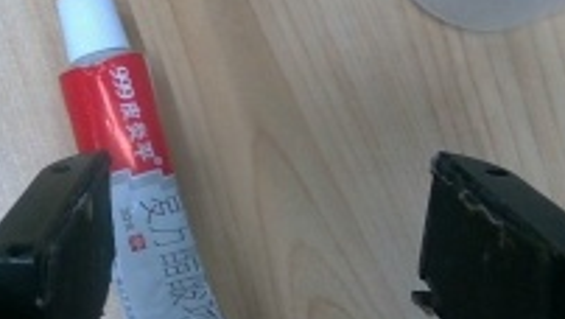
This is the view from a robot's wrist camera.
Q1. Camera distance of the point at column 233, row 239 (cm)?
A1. 15.7 centimetres

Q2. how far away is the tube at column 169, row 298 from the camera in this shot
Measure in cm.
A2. 13.8 centimetres

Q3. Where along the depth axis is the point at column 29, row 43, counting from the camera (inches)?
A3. 5.9 inches

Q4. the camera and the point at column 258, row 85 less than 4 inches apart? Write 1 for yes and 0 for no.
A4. 0

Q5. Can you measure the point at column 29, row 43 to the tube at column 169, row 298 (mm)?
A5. 74 millimetres

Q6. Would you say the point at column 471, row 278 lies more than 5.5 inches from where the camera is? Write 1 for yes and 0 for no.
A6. 0

